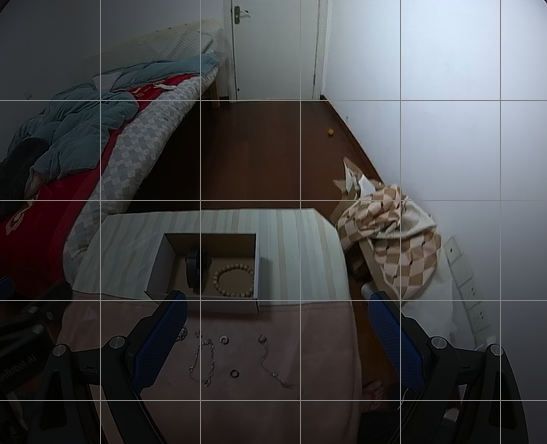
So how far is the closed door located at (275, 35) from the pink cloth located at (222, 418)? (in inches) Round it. 95
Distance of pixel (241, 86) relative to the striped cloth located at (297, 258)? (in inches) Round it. 85
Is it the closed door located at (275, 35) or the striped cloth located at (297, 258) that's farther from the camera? closed door
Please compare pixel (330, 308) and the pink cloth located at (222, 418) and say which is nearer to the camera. pink cloth located at (222, 418)
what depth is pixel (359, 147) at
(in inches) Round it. 57
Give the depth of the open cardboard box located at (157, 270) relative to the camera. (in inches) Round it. 14
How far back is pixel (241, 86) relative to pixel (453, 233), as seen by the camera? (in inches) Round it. 55
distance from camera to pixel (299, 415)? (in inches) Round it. 10
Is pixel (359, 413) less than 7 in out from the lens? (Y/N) N.
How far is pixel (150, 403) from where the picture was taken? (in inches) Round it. 10
